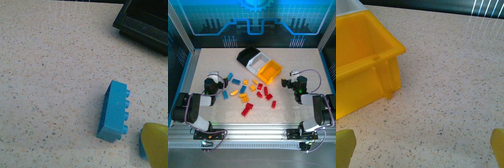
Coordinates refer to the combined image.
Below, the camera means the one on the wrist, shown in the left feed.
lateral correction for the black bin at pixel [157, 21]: Right
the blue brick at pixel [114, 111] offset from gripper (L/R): 5.0 centimetres to the right
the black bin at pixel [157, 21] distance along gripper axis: 29.6 centimetres
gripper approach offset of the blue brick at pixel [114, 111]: 5.6 centimetres
